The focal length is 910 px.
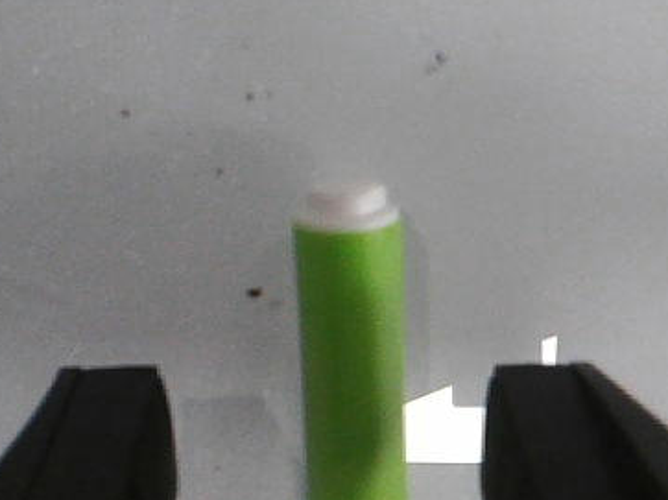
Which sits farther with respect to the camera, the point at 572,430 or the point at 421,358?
the point at 421,358

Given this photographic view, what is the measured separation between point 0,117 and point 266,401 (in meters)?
0.060

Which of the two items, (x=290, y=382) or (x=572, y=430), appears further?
(x=290, y=382)

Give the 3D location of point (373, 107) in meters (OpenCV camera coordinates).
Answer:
(0.006, -0.021, 0.135)

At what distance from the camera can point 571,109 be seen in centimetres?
13.6

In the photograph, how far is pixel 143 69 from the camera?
5.24 inches

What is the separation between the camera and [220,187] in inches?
5.42

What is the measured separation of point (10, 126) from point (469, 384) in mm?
81

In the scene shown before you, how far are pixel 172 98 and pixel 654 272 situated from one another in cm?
7.8

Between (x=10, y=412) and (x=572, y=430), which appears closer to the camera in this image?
(x=572, y=430)

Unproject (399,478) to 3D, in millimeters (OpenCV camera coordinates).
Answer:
(10, 35, 144)

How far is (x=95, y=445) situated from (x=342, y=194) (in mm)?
55

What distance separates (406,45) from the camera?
13.3cm

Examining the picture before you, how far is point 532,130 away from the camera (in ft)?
0.450

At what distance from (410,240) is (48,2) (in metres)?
0.065

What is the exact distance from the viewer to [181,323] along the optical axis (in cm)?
14.3

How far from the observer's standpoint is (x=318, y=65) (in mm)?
134

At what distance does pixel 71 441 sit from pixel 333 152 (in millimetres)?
60

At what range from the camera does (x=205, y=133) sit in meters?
0.136

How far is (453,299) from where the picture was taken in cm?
14.3

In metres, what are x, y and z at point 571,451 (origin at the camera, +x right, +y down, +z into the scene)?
(0.024, 0.021, 0.097)
